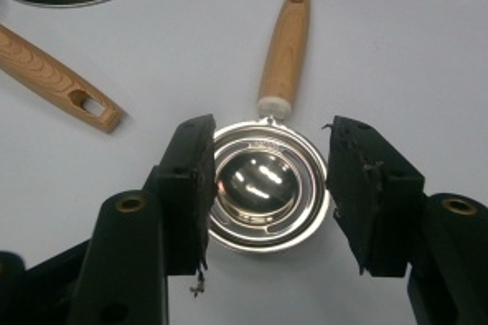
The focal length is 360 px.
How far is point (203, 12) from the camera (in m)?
0.270
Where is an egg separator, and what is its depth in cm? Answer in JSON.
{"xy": [256, 184], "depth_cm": 18.0}
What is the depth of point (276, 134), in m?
0.198
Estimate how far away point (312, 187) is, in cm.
18.2
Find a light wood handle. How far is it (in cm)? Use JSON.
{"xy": [285, 48], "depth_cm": 22.7}
